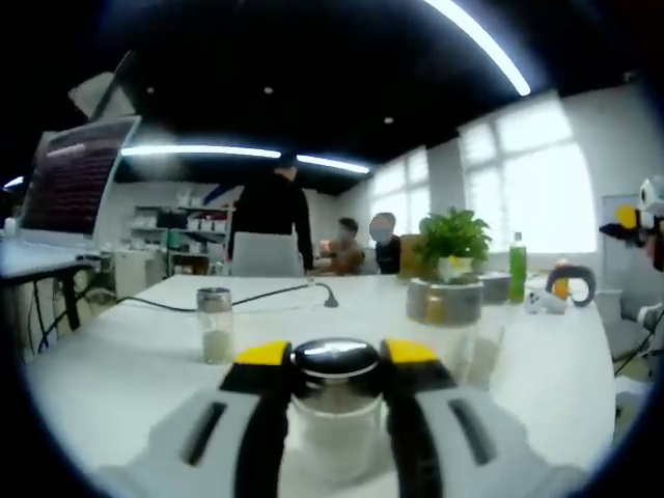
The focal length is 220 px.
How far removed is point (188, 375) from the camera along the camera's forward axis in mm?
162

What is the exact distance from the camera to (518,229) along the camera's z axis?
1.755 meters

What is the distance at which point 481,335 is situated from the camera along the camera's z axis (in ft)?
0.508

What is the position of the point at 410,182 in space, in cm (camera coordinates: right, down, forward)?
(123.7, -109.8, 345.2)

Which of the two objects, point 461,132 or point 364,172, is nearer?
point 461,132

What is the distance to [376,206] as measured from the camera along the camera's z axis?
14.379 feet

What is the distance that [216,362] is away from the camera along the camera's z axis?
0.670ft

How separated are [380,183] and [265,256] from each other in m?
3.462

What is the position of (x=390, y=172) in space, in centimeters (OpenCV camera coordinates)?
(102.6, -143.4, 397.4)

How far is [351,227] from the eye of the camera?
2490 mm

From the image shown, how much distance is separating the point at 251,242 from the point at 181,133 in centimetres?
299.3

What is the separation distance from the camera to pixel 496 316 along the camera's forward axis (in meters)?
0.148

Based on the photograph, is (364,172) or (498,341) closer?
(498,341)

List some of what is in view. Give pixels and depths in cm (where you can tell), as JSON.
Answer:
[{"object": "seasoning bottle", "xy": [334, 399], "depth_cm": 7.5}, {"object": "white table", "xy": [125, 363]}]

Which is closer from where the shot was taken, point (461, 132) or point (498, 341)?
point (498, 341)

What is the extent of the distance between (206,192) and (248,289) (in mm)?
5153

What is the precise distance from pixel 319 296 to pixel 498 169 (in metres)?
2.593

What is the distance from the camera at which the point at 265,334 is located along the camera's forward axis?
0.322 meters
